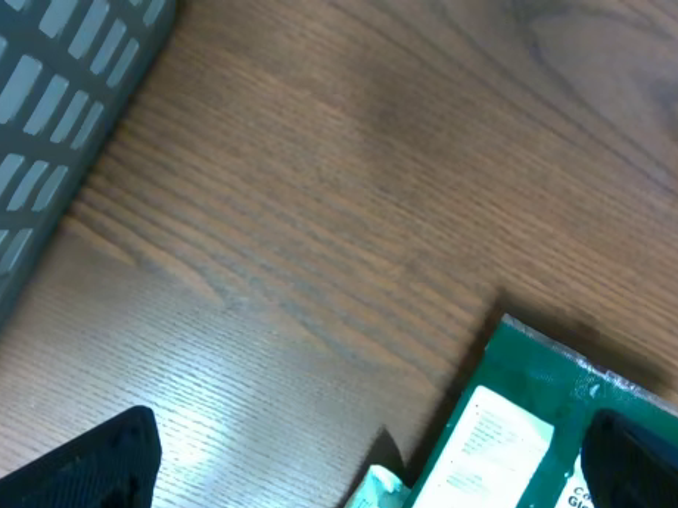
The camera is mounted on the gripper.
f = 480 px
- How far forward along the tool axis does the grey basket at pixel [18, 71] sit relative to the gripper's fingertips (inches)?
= 4
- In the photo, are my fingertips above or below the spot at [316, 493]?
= above
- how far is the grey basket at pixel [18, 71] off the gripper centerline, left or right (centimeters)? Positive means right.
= -12
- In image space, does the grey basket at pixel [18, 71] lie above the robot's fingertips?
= yes
